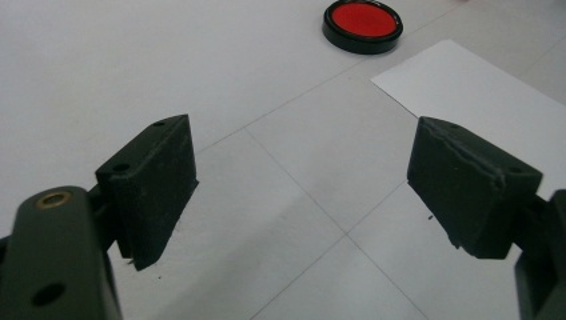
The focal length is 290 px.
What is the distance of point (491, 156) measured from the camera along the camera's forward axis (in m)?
0.073

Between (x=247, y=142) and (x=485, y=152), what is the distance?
12.9 centimetres

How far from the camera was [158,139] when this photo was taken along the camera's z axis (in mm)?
83

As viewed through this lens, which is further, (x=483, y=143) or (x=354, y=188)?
(x=354, y=188)

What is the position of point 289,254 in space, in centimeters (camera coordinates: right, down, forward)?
(0.4, 4.6, 14.1)

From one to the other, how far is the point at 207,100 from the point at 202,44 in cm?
6.6

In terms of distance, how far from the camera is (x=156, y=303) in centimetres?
12.4

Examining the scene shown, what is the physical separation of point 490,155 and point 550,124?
0.632ft

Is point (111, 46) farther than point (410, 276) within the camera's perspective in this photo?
Yes

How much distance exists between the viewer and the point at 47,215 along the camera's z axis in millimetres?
62

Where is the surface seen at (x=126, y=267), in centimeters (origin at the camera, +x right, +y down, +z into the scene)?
(-7.2, 5.0, 13.2)

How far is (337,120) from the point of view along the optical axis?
195 mm

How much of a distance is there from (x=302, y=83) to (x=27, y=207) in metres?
0.180

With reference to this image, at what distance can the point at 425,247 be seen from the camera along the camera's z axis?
5.82 inches

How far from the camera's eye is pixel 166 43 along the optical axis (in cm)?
23.2

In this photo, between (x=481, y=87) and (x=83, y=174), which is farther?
(x=481, y=87)

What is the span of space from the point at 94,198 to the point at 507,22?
1.228 ft

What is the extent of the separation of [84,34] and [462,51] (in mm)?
319

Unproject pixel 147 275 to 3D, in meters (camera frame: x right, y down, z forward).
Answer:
(-0.061, 0.053, 0.131)

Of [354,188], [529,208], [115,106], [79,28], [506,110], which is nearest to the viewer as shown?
[529,208]

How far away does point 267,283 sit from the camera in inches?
5.23

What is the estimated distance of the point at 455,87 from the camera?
0.223 m

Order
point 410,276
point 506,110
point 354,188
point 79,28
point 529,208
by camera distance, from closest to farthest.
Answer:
point 529,208 < point 410,276 < point 354,188 < point 506,110 < point 79,28
